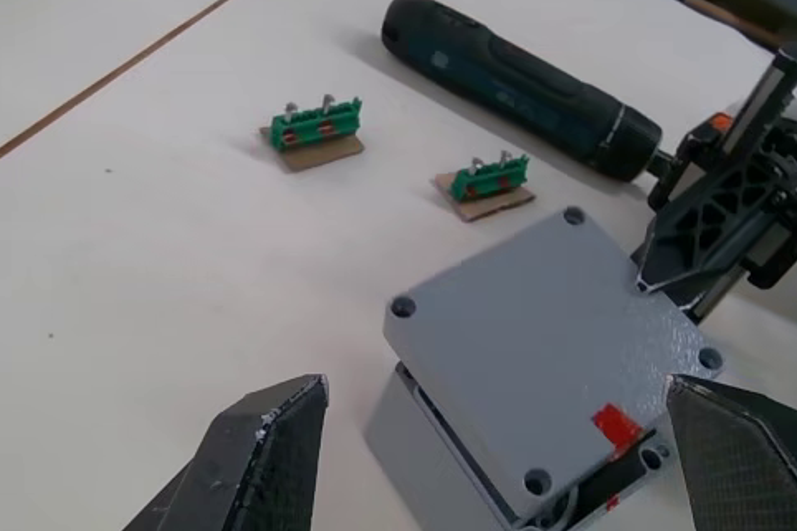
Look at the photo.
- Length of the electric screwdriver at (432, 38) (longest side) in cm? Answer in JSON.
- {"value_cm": 16.7}
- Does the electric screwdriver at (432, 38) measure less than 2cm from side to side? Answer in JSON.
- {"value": false}
